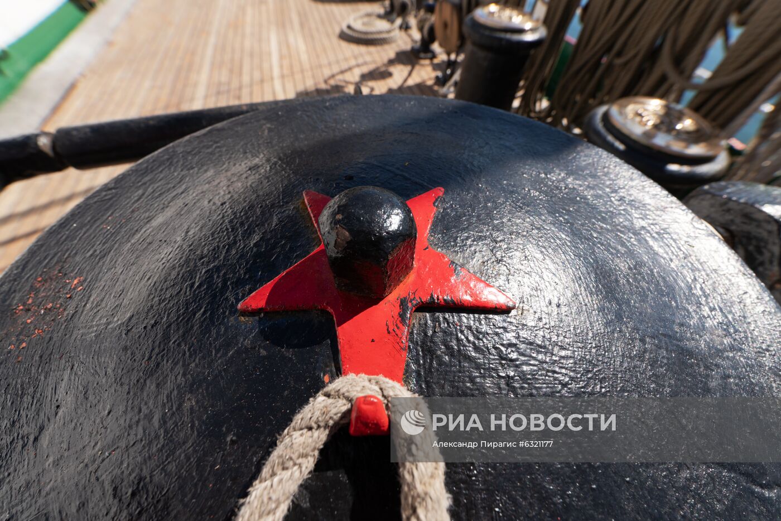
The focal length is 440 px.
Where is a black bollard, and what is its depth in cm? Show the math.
Position in the image: (659, 141)
Opposite edges: (589, 113), (726, 169)
Size in pixels = √((726 − 589)² + (169 − 113)²) = 148 px
Actual size ≈ 35.7 cm
Distance from the camera = focal length × actual size / size in pixels = 440 × 35.7 / 148 = 106.1 cm
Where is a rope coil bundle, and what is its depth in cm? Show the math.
Position in the image: (371, 28)
Opposite edges: (339, 33), (400, 27)
Size in pixels = √((400 − 339)² + (33 − 27)²) = 61 px
Actual size ≈ 38.5 cm
Distance from the camera = focal length × actual size / size in pixels = 440 × 38.5 / 61 = 277.7 cm
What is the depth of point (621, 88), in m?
1.615
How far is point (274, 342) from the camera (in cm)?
51.1
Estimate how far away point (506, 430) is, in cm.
48.4
